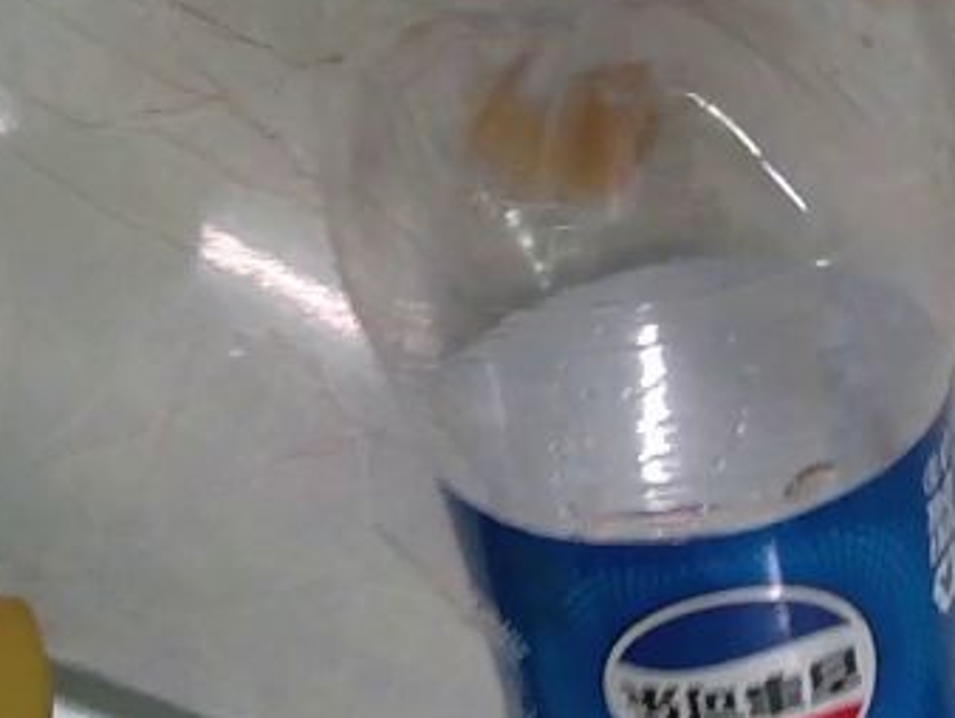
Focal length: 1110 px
Operator: What would it take, sideways and vertically, for the arm to point at the blue-labelled bottle near x=736, y=685? A rough figure will do.
Robot: 0.02 metres right, 0.01 metres down
Operator: Guess how far the blue-labelled bottle near x=736, y=685 is from the lens. A rough figure will do.
Robot: ~0.10 metres
